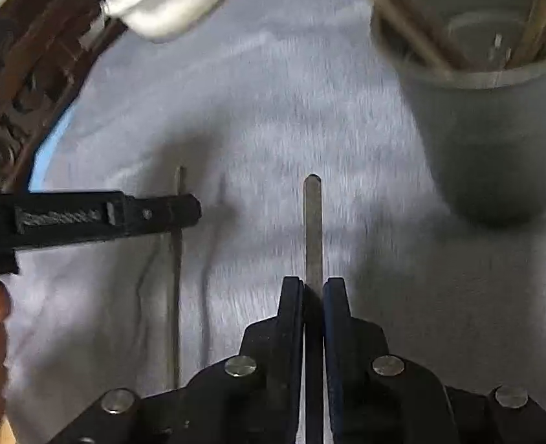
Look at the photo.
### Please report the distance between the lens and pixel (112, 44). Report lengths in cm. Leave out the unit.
58.7

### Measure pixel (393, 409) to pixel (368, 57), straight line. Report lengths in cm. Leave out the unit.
25.5

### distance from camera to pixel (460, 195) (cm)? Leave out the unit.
16.4

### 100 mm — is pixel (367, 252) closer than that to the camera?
No

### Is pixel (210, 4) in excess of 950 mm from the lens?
No

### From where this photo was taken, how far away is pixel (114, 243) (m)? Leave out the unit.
0.311

